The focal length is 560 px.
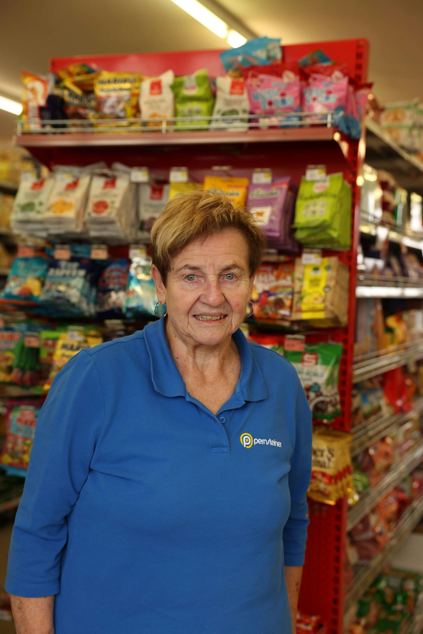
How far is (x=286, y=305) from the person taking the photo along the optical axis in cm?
260

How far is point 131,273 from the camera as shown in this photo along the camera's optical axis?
9.28ft

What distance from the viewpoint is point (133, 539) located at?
1.30 m

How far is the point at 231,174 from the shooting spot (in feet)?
9.78

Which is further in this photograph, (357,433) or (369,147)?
(369,147)

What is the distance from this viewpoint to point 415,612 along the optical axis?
3.53m

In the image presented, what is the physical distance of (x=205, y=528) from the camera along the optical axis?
1.30m

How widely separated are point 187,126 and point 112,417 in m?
1.76

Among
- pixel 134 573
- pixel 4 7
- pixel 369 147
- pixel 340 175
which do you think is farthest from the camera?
pixel 4 7

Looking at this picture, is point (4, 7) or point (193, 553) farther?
point (4, 7)

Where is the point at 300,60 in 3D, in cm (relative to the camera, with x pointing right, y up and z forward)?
(43, 123, 266)

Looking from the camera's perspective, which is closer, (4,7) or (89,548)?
(89,548)

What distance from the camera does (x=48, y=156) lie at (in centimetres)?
327

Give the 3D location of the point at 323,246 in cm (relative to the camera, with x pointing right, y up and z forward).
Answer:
(52, 33, 261)

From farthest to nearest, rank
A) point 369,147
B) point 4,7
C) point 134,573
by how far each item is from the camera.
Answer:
point 4,7
point 369,147
point 134,573

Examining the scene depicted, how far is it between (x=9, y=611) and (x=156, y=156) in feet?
8.46

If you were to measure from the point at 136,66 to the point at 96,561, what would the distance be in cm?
268

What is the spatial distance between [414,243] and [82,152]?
8.49ft

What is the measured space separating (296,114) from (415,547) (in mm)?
3612

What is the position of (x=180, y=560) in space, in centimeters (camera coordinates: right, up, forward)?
(-7, -56, 129)

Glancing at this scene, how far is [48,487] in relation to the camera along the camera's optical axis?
1.30 m

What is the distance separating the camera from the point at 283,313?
2598mm

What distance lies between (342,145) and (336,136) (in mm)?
123
